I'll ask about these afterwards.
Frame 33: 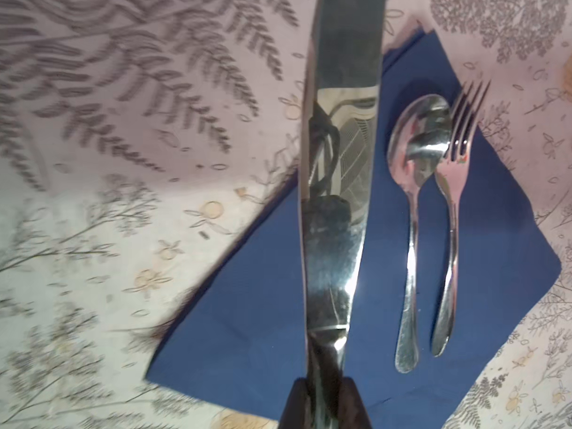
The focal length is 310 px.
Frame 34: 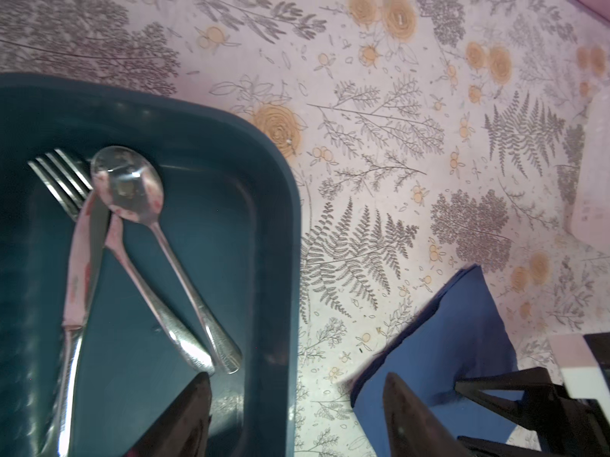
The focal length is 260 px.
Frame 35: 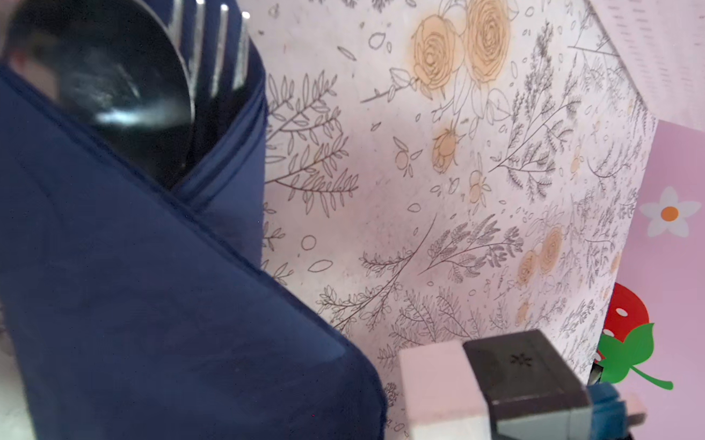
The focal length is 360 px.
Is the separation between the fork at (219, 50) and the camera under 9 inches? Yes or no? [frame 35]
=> yes
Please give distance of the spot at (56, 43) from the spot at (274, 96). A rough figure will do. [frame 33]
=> approximately 3 inches
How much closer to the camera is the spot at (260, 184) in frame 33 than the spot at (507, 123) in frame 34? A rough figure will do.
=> 6 inches
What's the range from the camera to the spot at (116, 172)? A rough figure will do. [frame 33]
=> approximately 5 inches
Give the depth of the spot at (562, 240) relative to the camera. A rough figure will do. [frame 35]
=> approximately 12 inches
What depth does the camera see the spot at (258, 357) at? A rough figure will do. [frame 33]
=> approximately 7 inches
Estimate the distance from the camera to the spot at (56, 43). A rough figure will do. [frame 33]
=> approximately 5 inches
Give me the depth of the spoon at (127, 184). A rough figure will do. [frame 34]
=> approximately 6 inches
